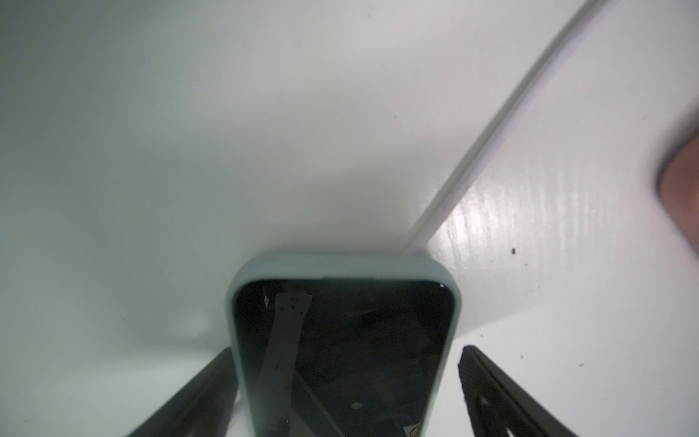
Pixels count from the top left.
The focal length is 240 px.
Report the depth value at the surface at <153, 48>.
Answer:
That's 63 millimetres.
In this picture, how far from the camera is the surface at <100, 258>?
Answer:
Around 83 millimetres.
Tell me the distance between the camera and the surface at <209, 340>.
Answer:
It's about 97 millimetres away.
